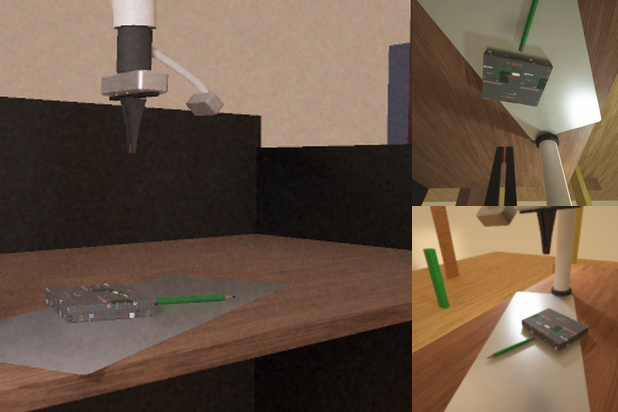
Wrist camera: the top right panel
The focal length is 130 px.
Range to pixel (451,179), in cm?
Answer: 82.0 cm
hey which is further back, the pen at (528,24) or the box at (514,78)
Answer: the box
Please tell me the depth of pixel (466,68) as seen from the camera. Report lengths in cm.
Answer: 32.5 cm
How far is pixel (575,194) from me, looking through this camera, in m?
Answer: 1.679 m
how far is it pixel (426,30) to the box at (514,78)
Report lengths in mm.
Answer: 210 mm
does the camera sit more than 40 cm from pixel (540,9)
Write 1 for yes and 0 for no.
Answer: 0
